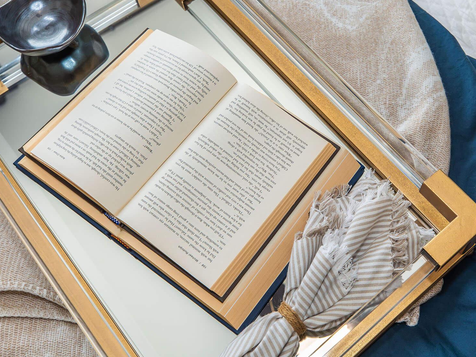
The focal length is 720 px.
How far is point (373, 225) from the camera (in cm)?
77.3
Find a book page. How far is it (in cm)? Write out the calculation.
Location: (223, 183)
Edges: (160, 249), (290, 114)
Size in pixels = sqrt((290 - 160)^2 + (249 - 114)^2) = 187 px
Physical size ≈ 20.9 cm
Distance = focal length * physical size / size in pixels = 720 * 20.9 / 187 = 80.5 cm
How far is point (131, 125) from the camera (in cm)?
82.7
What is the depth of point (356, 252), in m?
0.77
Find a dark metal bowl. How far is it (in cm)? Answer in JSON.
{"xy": [40, 17], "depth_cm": 93.4}
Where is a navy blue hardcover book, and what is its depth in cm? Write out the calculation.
Location: (189, 173)
Edges: (71, 101), (293, 235)
Size in pixels = sqrt((293 - 71)^2 + (235 - 101)^2) = 259 px
Physical size ≈ 29.4 cm
Distance = focal length * physical size / size in pixels = 720 * 29.4 / 259 = 81.7 cm
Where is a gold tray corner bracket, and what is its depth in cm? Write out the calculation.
Location: (455, 216)
Edges: (441, 170), (457, 255)
Size in pixels = sqrt((457 - 441)^2 + (255 - 170)^2) = 86 px
Physical size ≈ 9.3 cm
Distance = focal length * physical size / size in pixels = 720 * 9.3 / 86 = 77.9 cm
